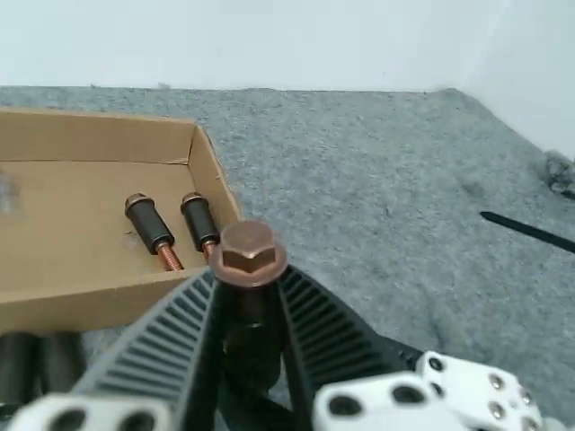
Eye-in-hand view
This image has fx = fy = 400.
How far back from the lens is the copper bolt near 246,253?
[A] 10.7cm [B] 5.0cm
A

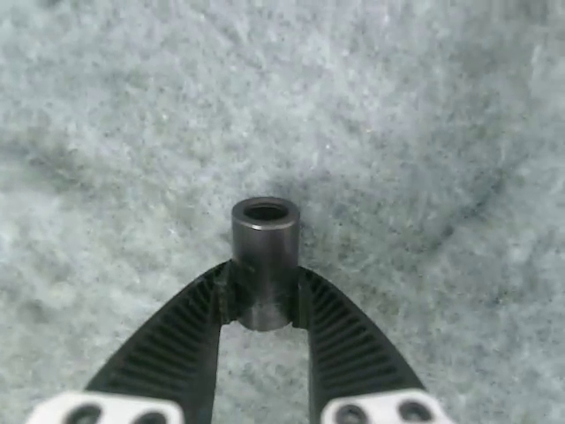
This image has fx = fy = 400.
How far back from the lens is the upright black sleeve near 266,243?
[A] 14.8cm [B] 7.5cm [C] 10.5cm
C

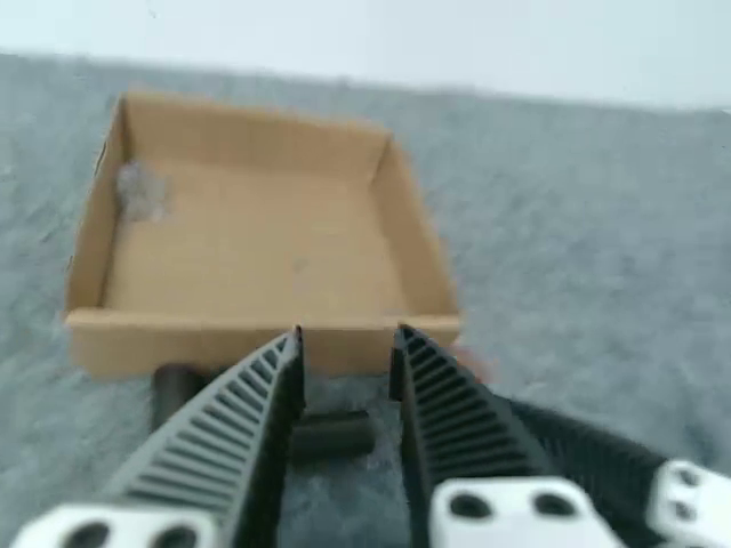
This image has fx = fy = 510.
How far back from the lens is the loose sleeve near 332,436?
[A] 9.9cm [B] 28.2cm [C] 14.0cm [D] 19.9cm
D

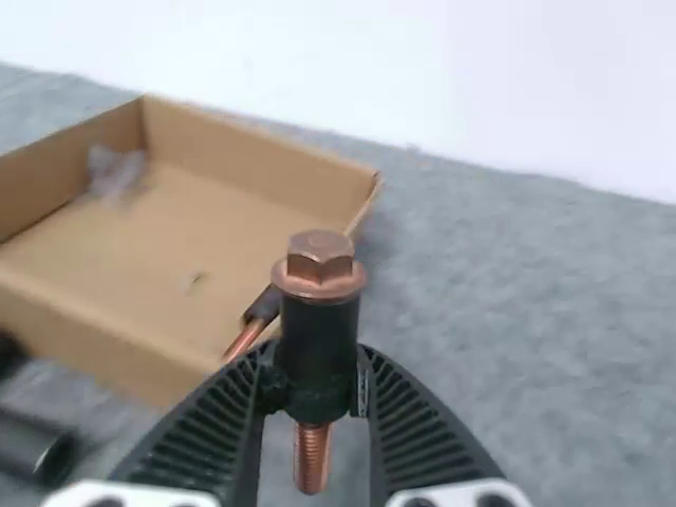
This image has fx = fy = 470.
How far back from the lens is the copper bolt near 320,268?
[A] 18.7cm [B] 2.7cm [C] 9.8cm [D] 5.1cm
C

